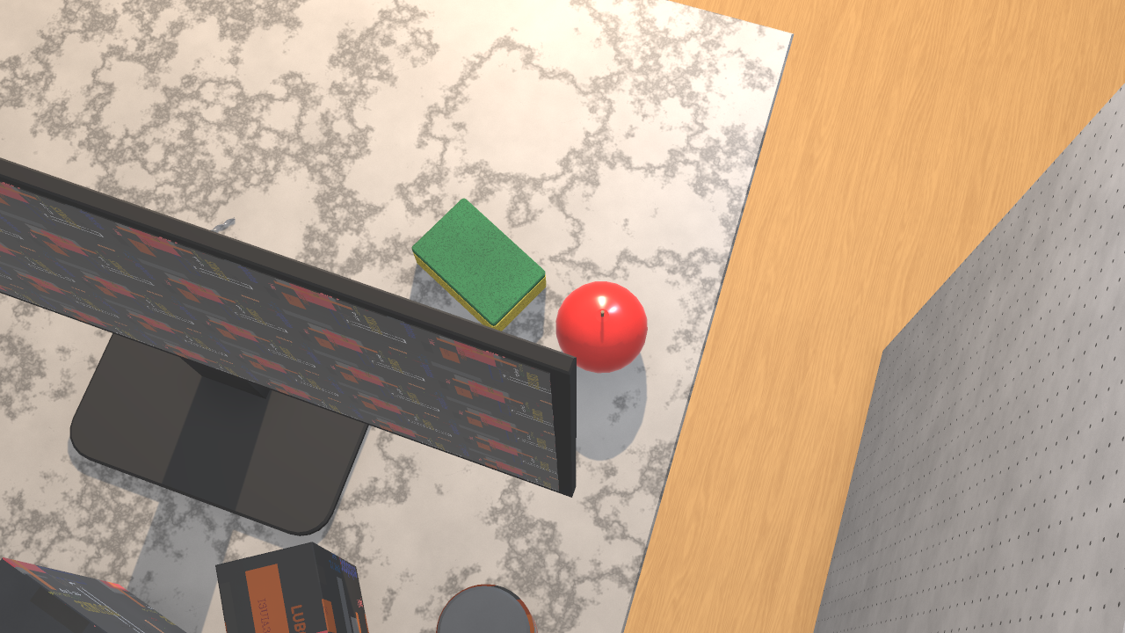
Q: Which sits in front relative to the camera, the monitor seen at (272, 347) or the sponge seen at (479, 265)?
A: monitor
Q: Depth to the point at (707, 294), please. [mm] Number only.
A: 1062
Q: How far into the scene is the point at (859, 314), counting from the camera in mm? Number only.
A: 1918
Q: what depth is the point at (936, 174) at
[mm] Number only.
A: 1977
